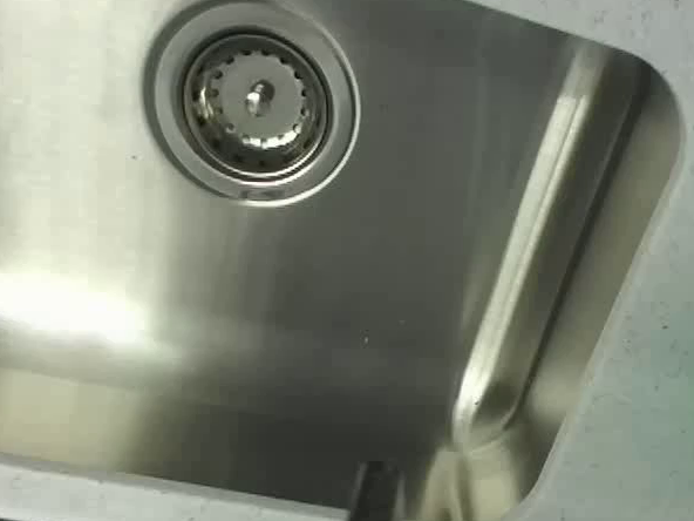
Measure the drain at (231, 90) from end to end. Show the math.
Actual size ≈ 11.9 cm
Endpoints: (155, 53), (348, 149)
Size in pixels = √((348 − 155)² + (149 − 53)²) = 216 px
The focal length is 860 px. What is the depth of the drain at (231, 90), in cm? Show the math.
Distance = focal length × actual size ÷ size in pixels = 860 × 11.9 ÷ 216 = 47.4 cm
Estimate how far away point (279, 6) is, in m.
0.479
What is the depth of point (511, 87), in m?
0.500
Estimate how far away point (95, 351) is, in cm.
55.3
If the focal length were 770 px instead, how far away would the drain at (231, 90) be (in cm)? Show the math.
Distance = focal length × actual size ÷ size in pixels = 770 × 11.9 ÷ 216 = 42.4 cm
